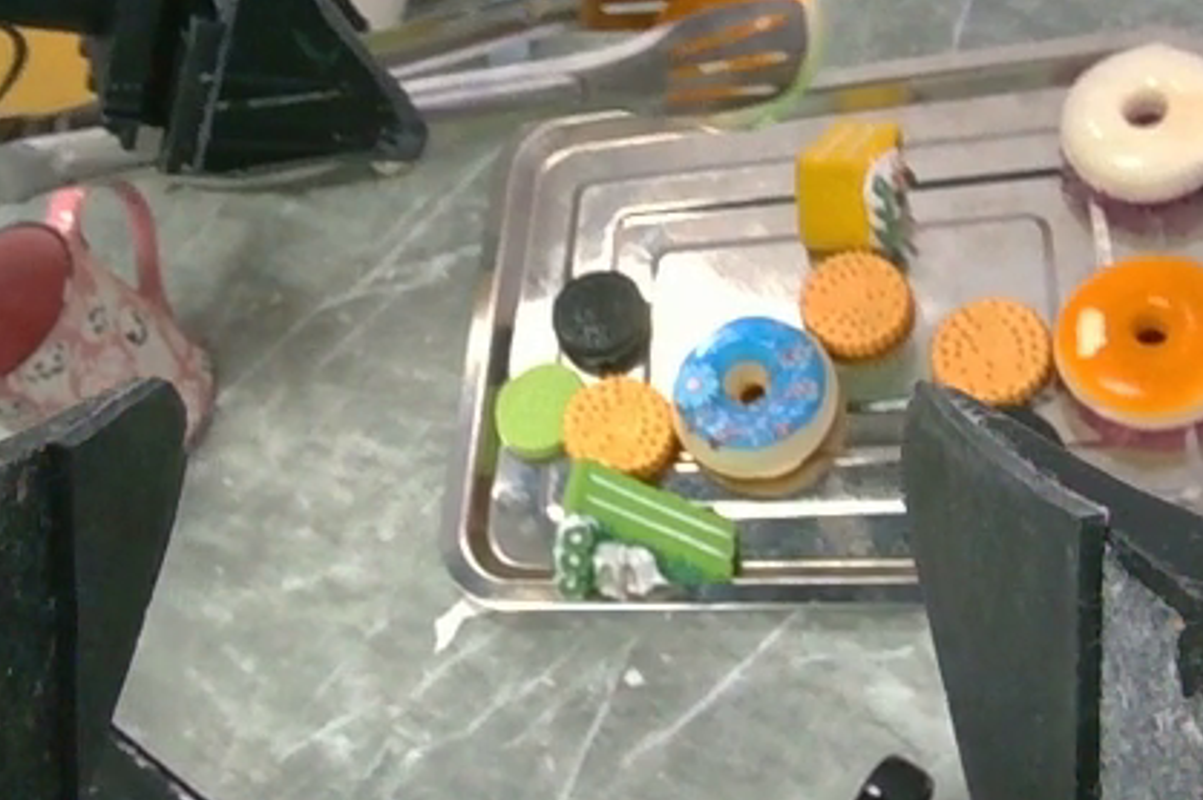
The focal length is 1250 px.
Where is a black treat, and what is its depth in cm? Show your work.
Position in the image: (602, 306)
Edges: (601, 271), (601, 375)
Apparent size = 375 − 271 = 104 px
Physical size ≈ 4.9 cm
Depth = focal length × physical size / apparent size = 1250 × 4.9 / 104 = 58.9 cm
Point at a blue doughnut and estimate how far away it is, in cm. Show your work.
Position in the image: (764, 346)
Edges: (685, 430), (817, 342)
Apparent size = √((817 − 685)² + (430 − 342)²) = 159 px
Physical size ≈ 6.5 cm
Depth = focal length × physical size / apparent size = 1250 × 6.5 / 159 = 51.1 cm
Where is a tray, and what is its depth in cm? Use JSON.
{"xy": [643, 197], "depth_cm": 61.7}
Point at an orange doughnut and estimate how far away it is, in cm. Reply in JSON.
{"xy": [1152, 326], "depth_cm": 47.6}
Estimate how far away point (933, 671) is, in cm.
46.3
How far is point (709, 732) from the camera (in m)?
0.479
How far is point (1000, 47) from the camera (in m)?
0.581
